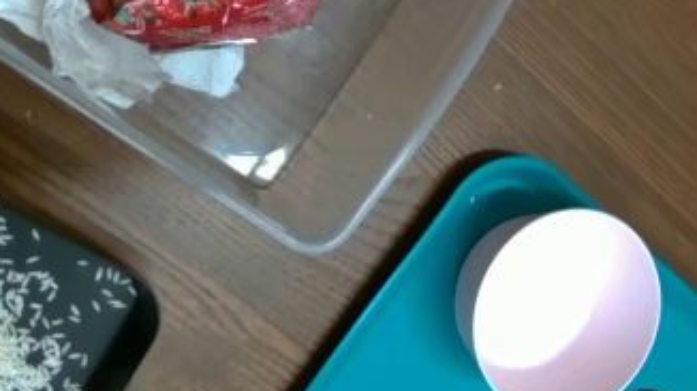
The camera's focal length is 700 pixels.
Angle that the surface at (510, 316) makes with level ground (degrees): 2°
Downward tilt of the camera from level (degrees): 69°
